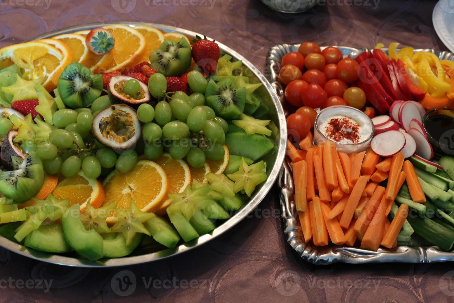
Q: gripper aperture needed for the strawberry at 205,54? Use meters.
A: 0.033
Q: Planning a pinch grasp on the carrot stick at 352,202: how wide is it? Use meters.
A: 0.011
Q: What's the 3D distance the passion fruit half at 117,126 to the small glass bowl at 347,114? Use meters.
A: 0.295
Q: Could you tell me whether the small glass bowl at 347,114 would fit into a gap 0.035 metres wide?
A: No
Q: From this photo, how wide is the passion fruit half at 117,126? Use meters.
A: 0.051
Q: What's the kiwi slice at 79,86's width? Use meters.
A: 0.047
